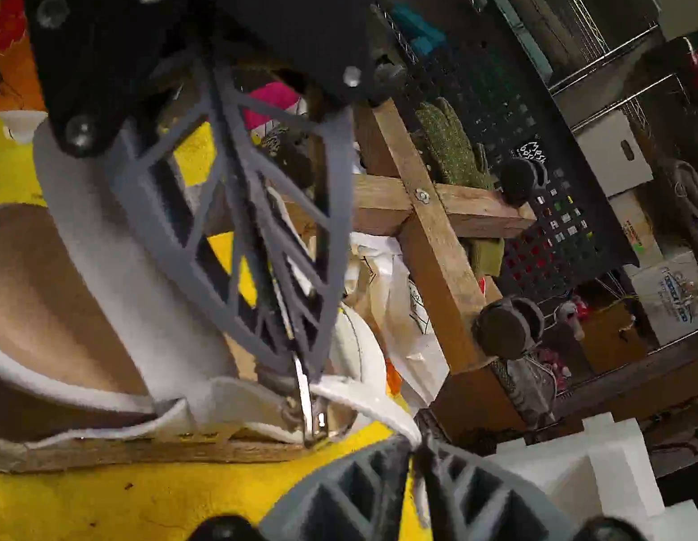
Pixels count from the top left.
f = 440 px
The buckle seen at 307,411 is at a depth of 11.8 centimetres.
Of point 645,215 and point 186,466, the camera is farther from point 645,215.
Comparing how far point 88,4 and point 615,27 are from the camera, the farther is point 615,27.
